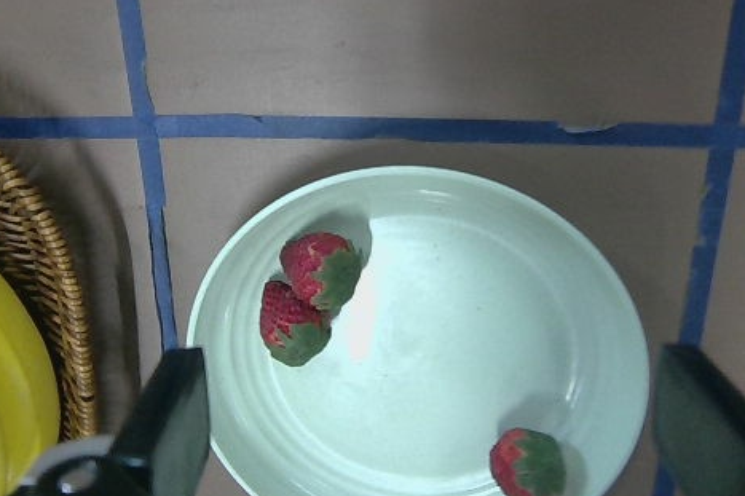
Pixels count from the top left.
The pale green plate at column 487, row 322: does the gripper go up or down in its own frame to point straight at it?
Down

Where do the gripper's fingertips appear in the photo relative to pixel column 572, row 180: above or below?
Below

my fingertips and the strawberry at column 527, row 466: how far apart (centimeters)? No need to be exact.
About 19 cm

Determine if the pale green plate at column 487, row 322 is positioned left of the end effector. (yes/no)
No

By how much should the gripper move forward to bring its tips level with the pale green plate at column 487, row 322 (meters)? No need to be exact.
About 0.16 m

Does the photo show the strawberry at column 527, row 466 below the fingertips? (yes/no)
Yes

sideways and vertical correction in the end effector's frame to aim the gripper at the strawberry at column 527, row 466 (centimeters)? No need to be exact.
Right: 5 cm and down: 11 cm

